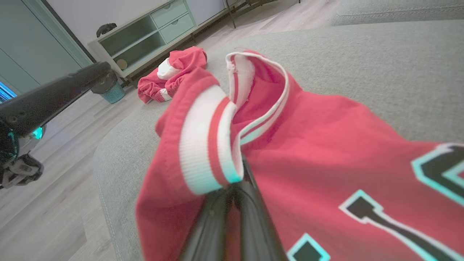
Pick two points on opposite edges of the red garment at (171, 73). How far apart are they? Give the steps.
Actual size: about 16.2 cm
Endpoints: (142, 100), (201, 48)
Size in the image = sqrt((201 - 142)^2 + (100 - 48)^2) = 79 px
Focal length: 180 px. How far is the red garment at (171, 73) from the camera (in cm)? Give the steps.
Distance from the camera = focal length * actual size / size in the image = 180 * 16.2 / 79 = 36.9 cm
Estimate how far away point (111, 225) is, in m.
0.209
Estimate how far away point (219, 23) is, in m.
2.530
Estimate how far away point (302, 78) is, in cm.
20.6
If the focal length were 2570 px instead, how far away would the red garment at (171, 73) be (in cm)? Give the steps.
Distance from the camera = focal length * actual size / size in the image = 2570 * 16.2 / 79 = 527.0 cm
